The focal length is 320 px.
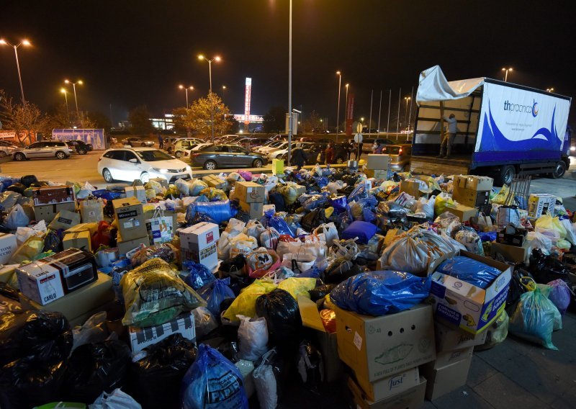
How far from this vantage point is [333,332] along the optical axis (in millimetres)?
2516

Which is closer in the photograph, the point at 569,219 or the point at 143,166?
the point at 569,219

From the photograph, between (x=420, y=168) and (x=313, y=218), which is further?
(x=420, y=168)

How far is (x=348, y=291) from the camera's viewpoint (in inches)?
90.9

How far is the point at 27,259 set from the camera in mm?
4195

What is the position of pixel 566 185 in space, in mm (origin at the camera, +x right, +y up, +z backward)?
(9892, 678, -11336)

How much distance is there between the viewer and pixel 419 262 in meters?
2.72

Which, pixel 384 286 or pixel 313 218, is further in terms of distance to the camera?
pixel 313 218

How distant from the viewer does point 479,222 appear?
5.45 metres

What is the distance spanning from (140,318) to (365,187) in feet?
18.4

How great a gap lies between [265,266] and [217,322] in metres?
0.98

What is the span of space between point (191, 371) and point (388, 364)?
1.29m

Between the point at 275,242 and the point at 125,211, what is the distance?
211 cm

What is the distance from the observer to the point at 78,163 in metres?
18.4

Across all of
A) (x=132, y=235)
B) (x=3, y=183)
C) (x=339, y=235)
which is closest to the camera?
(x=132, y=235)

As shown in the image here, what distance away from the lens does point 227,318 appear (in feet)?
9.39

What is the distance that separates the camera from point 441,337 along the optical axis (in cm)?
232

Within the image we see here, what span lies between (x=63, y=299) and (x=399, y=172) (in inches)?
435

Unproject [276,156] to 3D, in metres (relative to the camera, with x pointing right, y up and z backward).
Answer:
(-0.60, 2.57, -17.12)

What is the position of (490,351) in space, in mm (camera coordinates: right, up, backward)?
(1878, -1358, -2955)

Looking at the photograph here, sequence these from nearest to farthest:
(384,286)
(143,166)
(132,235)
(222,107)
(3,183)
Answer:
(384,286), (132,235), (3,183), (143,166), (222,107)

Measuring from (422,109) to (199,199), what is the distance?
8.45 meters

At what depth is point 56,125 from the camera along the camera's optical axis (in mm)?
45688
